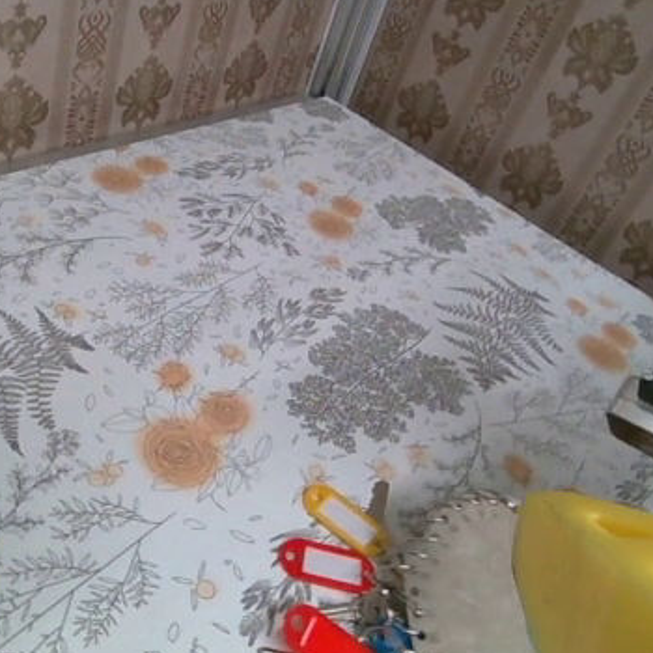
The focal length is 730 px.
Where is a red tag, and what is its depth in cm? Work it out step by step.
Location: (308, 560)
Edges: (278, 553), (374, 577)
Size in the image = √((374 - 278)² + (577 - 553)²) = 99 px
Actual size ≈ 5.0 cm
Depth = focal length · actual size / size in the image = 730 · 5.0 / 99 = 36.9 cm
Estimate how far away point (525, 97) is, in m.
0.742
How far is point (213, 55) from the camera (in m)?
0.718
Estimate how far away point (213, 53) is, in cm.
71.6
